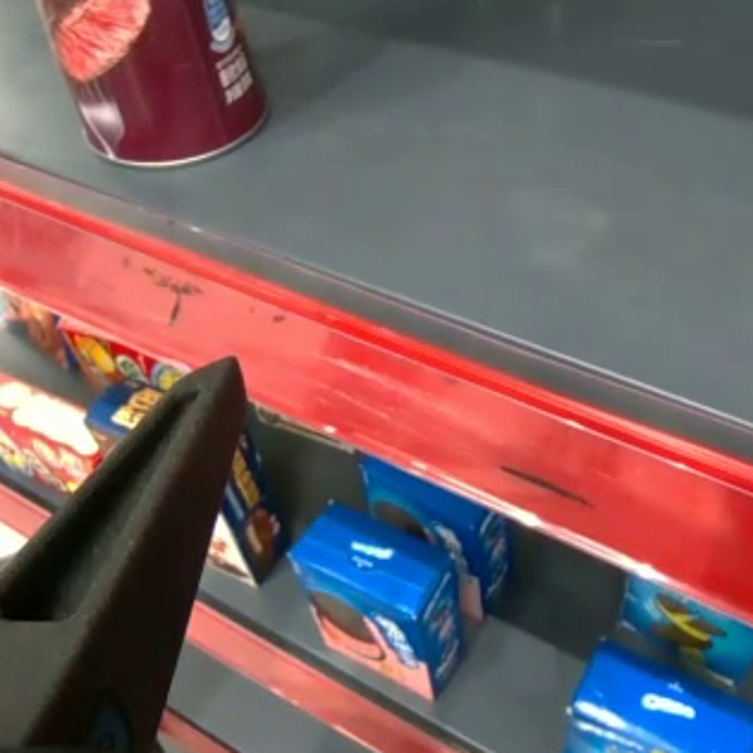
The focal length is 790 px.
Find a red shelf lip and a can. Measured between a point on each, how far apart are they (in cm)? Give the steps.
Red shelf lip: at (249, 653), depth ≈ 61.9 cm
Can: at (149, 44), depth ≈ 24.3 cm
Offset in the image plane ≈ 31.9 cm
Depth offset = 61.9 − 24.3 = 37.6 cm
Distance = √(offset in the image plane² + depth offset²) = √(31.9² + 37.6²) = 49.3 cm
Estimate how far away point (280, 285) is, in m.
0.234
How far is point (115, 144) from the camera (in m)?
0.266
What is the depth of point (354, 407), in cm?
23.5
